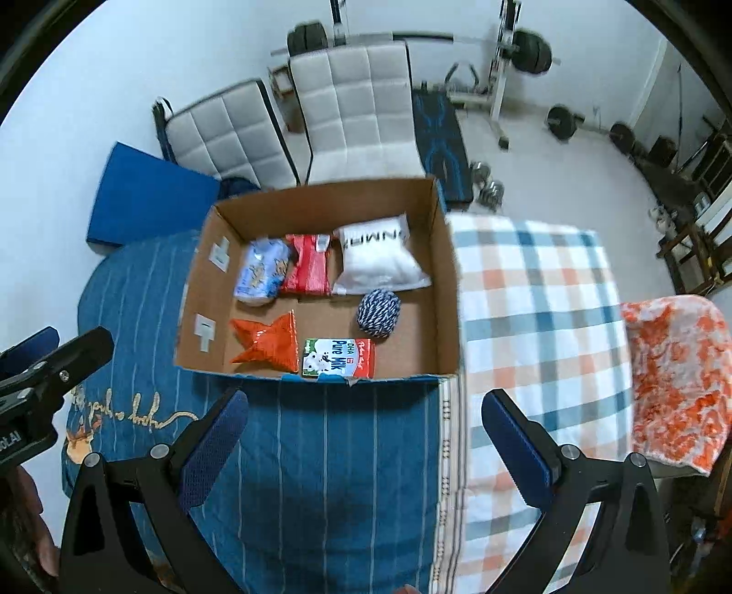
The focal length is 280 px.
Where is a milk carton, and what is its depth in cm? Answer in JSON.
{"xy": [337, 359], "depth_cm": 39.1}
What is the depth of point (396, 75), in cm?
71.5
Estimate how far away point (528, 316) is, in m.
0.416
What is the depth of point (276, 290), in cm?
43.1
